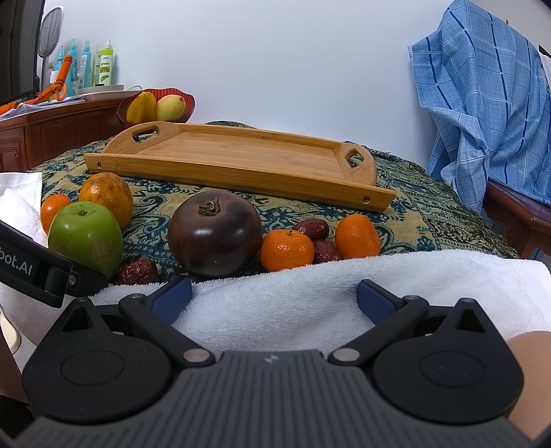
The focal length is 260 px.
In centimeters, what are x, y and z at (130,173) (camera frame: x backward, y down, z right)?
(-27.4, -5.6, -17.3)

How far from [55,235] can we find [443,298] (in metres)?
0.26

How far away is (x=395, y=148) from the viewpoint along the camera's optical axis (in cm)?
76.2

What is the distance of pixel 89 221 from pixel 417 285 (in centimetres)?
22.0

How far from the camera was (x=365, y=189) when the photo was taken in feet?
0.81

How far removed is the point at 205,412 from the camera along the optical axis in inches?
1.48

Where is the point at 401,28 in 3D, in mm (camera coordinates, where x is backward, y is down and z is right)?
(-577, -620, 415)

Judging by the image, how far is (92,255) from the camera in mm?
128

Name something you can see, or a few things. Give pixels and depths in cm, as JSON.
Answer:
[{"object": "dark brown persimmon-like fruit", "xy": [214, 234], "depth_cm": 15.1}]

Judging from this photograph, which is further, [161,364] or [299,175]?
[299,175]

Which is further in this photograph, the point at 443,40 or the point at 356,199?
the point at 443,40

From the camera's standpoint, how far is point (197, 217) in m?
0.16

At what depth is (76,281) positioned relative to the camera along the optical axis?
9.8cm

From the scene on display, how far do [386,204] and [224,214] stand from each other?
0.18 metres

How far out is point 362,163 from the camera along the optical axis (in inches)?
12.45

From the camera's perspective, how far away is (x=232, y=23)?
0.65m

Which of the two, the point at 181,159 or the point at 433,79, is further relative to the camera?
the point at 433,79
